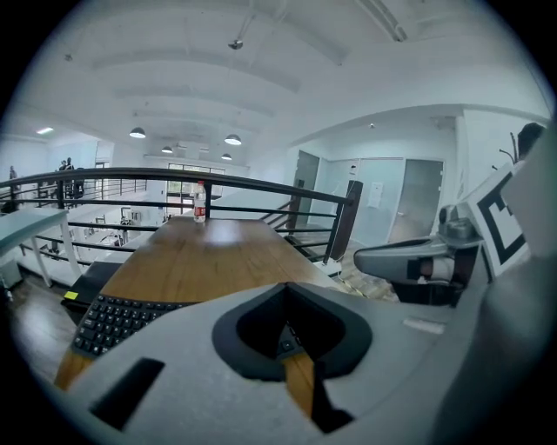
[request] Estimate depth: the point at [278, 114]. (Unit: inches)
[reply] 138.9
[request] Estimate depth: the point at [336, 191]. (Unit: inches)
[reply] 159.9
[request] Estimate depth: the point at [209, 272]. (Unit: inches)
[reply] 12.4
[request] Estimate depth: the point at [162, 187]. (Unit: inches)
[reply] 229.2
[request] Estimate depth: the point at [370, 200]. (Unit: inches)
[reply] 122.6
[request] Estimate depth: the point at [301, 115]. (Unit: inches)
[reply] 96.8
